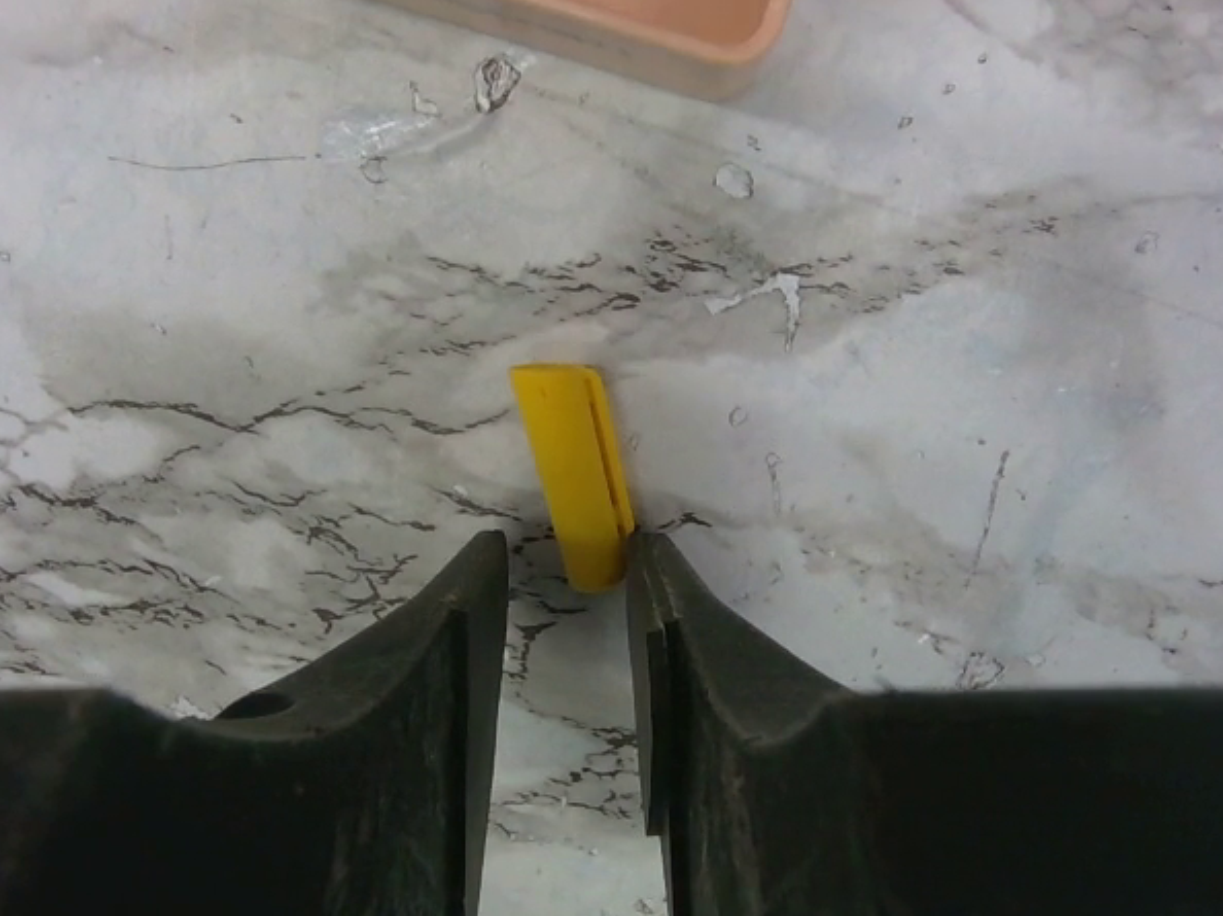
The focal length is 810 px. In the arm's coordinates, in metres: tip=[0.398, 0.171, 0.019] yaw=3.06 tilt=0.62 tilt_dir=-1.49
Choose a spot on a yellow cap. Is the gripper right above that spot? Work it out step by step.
Yellow cap: at (563, 400)
Where the gripper would land: (568, 545)
Error right in the image ≈ 0.001 m
Error up in the image ≈ 0.028 m
Image right, in the arm's axes = (cos(yaw), sin(yaw)) = (cos(3.06), sin(3.06)) = (-0.997, 0.082)
Image up, in the arm's axes = (-sin(yaw), cos(yaw)) = (-0.082, -0.997)
Move = error right × image right + error up × image up = 0.001 × (-0.997, 0.082) + 0.028 × (-0.082, -0.997) = (-0.003, -0.028) m
Target = tip + move = (0.398, 0.171) + (-0.003, -0.028) = (0.395, 0.143) m
Distance to move = √((-0.003)² + (-0.028)²) = 0.028 m
Lined up (within 0.02 m)? 0.028 ≥ 0.02, so no
